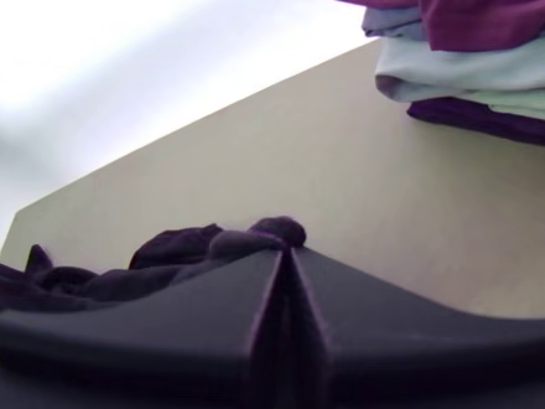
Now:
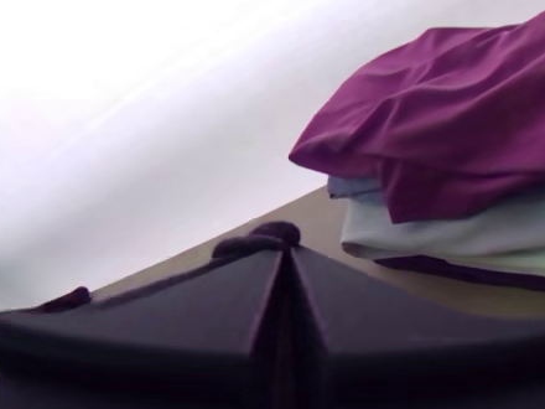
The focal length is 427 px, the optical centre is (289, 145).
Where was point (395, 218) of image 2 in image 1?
[435, 44]
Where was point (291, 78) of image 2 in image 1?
out of view
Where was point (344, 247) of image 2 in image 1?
[379, 82]
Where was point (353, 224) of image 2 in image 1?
[389, 58]
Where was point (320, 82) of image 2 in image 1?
out of view
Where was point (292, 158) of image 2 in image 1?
out of view
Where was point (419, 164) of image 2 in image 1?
out of view
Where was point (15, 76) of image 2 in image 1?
out of view
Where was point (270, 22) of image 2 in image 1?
out of view
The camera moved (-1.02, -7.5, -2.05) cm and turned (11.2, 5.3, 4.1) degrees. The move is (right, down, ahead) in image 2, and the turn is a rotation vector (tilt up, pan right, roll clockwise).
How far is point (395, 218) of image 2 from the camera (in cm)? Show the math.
In image 1: (435, 44)
Lens distortion: too large to triangulate
Estimated depth ~ 31.1 cm
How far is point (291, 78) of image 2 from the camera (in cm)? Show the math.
In image 1: out of view, so can't triangulate
Estimated depth ~ 51.8 cm
